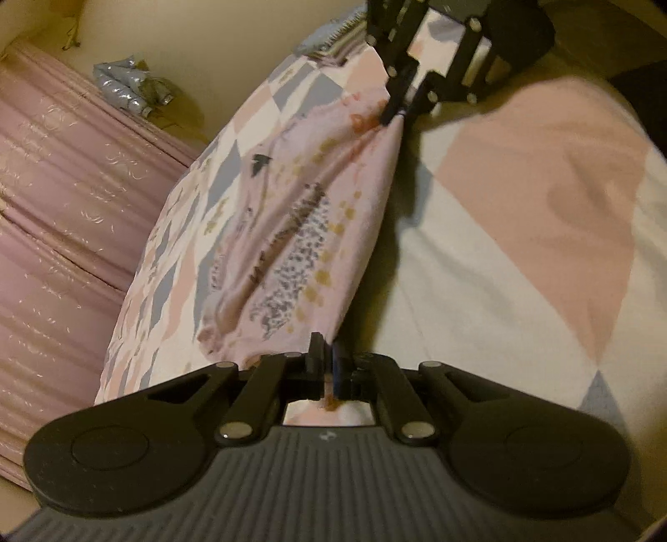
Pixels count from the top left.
how far pixel column 216, row 216 from pixel column 293, row 7
A. 157.4 inches
B. 243.1 inches
C. 101.9 inches
D. 66.0 inches
D
Now determine: pixel column 306, row 273 or pixel column 293, row 7, which is farther from the camera?
A. pixel column 306, row 273
B. pixel column 293, row 7
B
How far is pixel column 446, row 91 from me, looking through this camera?
A. 6.0 inches
B. 11.0 inches
C. 20.0 inches
A
How much farther than pixel column 444, row 84 is pixel column 216, row 216 from the camera?
A. 13.5 inches
B. 7.7 inches
A
Give the depth of pixel column 254, row 76 relative to the camera.
A. 173.9 inches
B. 44.1 inches
C. 110.1 inches
D. 69.7 inches
D
Where along the depth axis is pixel column 125, row 159, counting from the camera?
A. 65.3 inches
B. 131.1 inches
A
